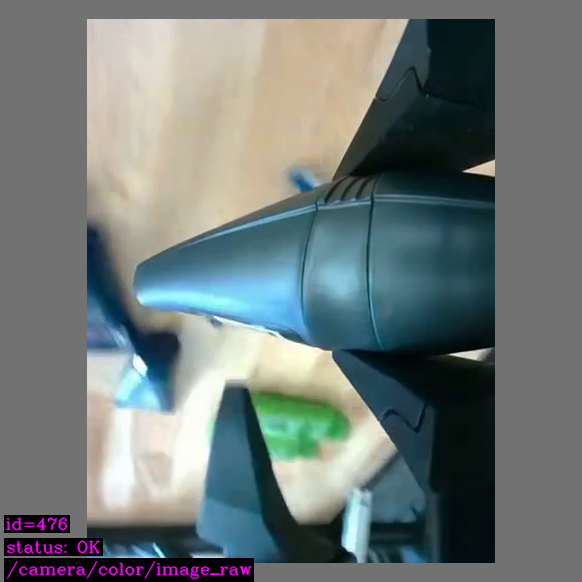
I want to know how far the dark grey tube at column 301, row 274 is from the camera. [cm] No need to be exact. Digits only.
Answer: 8
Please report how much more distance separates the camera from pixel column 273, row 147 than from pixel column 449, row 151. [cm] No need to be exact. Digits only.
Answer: 9
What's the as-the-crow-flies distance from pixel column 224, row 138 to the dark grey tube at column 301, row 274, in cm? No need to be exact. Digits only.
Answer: 13
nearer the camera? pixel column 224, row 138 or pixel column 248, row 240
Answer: pixel column 248, row 240
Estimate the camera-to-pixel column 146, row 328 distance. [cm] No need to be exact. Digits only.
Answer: 25
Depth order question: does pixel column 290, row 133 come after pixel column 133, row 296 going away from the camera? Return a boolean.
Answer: False
